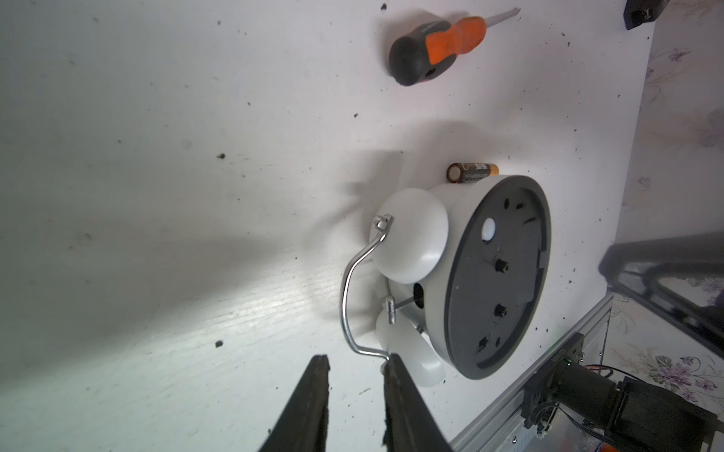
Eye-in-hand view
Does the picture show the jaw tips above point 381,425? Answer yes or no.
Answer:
Yes.
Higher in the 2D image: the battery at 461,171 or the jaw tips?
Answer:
In the 2D image, the battery at 461,171 appears higher than the jaw tips.
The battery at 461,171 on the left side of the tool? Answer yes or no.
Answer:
no
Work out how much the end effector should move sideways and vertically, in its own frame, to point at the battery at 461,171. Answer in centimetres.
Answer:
Move the gripper 8 centimetres right and 4 centimetres up.
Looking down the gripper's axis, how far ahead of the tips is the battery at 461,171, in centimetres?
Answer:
Around 12 centimetres forward.
